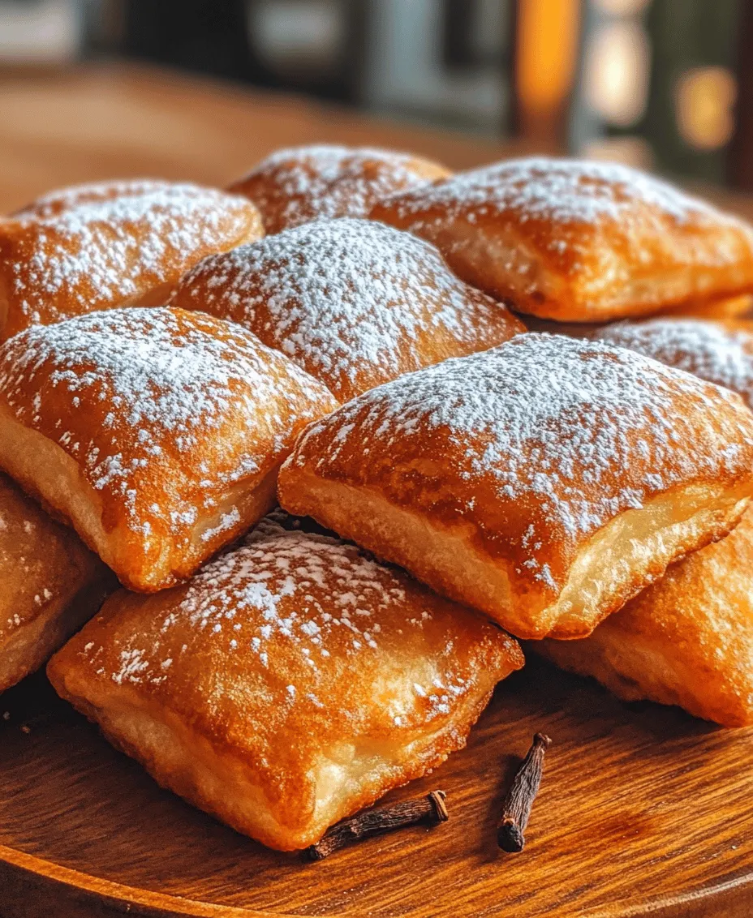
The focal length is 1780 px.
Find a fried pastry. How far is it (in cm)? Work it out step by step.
Location: (286, 680)
Edge pixels: (55, 688), (522, 662)
Apparent size = √((522 - 55)² + (688 - 662)²) = 468 px
True size ≈ 8.5 cm
Depth = focal length · true size / apparent size = 1780 · 8.5 / 468 = 32.3 cm
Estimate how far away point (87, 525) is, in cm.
34.2
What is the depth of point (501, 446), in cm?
33.1
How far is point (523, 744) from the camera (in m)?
0.340
